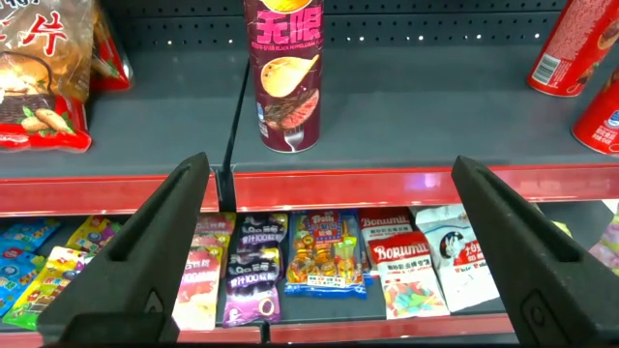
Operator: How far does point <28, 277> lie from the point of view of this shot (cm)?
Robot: 69.9
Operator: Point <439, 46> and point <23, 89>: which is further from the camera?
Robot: point <439, 46>
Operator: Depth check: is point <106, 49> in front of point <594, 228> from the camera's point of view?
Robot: yes
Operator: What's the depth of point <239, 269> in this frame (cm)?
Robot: 66.7
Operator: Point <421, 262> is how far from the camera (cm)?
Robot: 64.9
